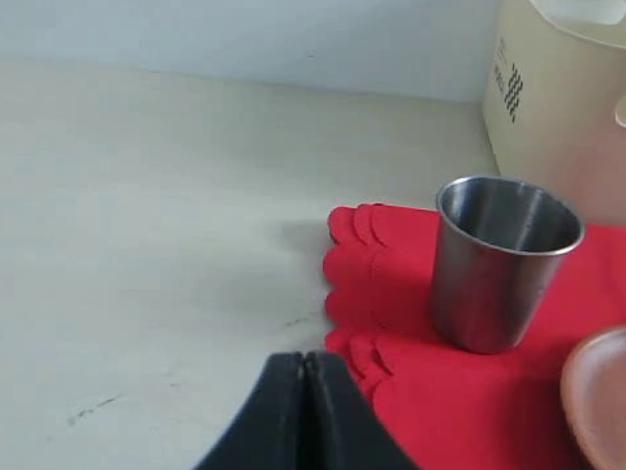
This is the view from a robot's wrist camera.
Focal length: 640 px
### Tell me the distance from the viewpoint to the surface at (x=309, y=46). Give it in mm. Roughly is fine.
Maybe 647 millimetres.

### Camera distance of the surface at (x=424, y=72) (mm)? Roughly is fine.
657 millimetres, roughly.

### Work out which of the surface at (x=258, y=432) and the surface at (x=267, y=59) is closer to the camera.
Looks like the surface at (x=258, y=432).

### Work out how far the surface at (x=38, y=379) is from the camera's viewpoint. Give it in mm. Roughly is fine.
Around 335 millimetres.

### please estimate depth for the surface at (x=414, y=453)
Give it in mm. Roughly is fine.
Close to 317 millimetres.

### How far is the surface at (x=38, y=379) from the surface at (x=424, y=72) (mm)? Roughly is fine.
Approximately 478 millimetres.

